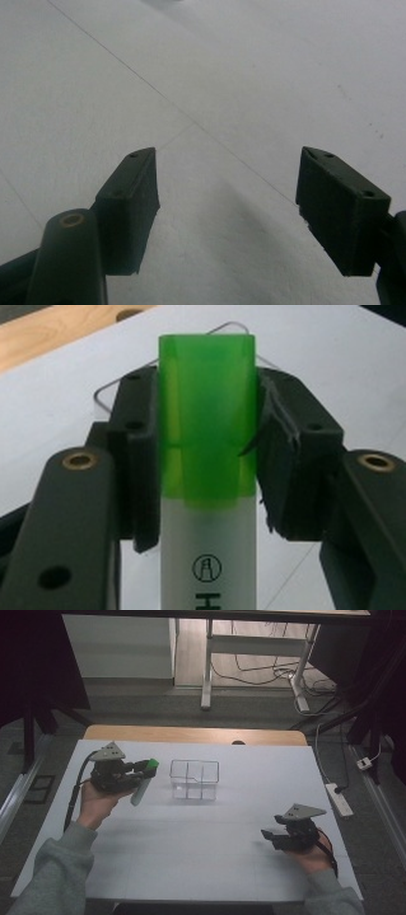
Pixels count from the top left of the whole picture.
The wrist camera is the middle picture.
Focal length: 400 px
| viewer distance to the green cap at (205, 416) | 0.10 m |
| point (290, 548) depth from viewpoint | 0.29 m |
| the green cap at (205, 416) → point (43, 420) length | 0.27 m |
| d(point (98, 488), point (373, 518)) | 0.05 m |
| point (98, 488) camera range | 0.07 m |
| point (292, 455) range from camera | 0.09 m |
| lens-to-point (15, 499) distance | 0.28 m |
